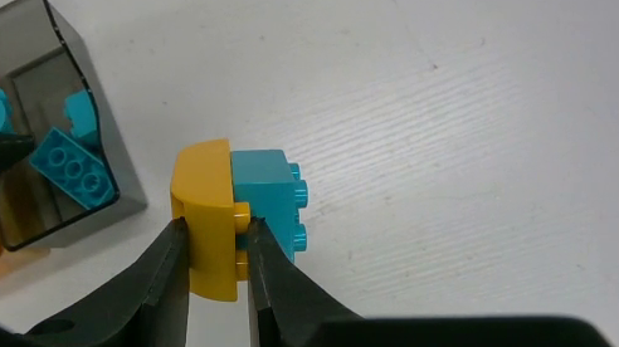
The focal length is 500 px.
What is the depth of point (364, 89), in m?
0.351
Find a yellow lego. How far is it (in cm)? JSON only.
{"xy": [203, 171], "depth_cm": 16.0}
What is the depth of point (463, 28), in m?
0.348
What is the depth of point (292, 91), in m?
0.358
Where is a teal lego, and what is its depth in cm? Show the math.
Location: (77, 171)
Opposite edges: (61, 190), (90, 153)
Size in the image = √((90 - 61)² + (190 - 153)²) = 47 px
Actual size ≈ 3.2 cm
Distance from the camera = focal length × actual size / size in the image = 500 × 3.2 / 47 = 34.0 cm
